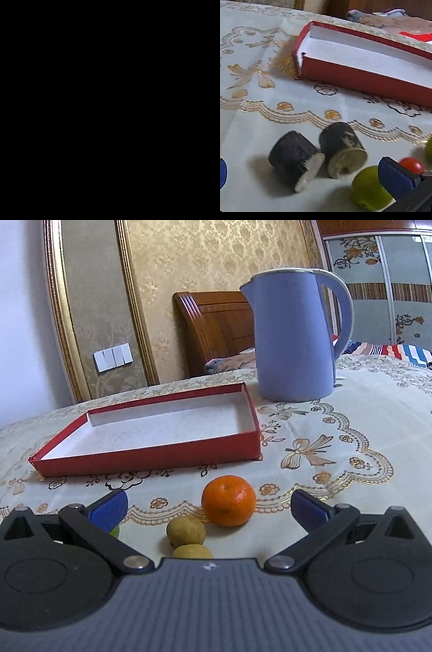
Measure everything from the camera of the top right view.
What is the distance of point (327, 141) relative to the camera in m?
0.193

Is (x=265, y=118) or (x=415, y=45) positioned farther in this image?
(x=415, y=45)

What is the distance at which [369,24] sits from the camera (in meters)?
1.168

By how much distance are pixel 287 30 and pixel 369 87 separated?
0.803 feet

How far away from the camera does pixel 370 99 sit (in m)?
0.319

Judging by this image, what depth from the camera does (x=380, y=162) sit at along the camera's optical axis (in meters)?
0.135

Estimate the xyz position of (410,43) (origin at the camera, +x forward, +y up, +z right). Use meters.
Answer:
(0.678, 0.189, 0.264)

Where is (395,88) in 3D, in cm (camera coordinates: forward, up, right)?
(31.7, 2.4, 9.7)

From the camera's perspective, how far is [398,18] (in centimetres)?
149.9

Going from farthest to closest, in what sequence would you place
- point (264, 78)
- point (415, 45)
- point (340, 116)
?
point (415, 45) > point (264, 78) > point (340, 116)

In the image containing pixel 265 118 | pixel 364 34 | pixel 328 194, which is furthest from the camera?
pixel 364 34

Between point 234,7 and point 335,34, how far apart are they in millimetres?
314

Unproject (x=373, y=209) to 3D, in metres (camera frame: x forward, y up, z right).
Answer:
(0.165, -0.078, 0.038)

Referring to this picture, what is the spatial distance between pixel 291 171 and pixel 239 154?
0.056 meters

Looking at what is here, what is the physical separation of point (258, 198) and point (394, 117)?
0.202 meters

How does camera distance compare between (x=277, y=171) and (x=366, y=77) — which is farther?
(x=366, y=77)

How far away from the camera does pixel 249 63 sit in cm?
32.3

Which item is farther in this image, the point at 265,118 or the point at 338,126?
the point at 265,118

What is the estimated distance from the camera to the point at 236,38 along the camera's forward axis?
392 mm

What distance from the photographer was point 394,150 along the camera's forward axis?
0.241 metres

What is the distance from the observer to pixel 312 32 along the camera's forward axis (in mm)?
459

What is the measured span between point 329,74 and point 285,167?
0.172 metres

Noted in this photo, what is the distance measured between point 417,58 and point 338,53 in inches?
7.50
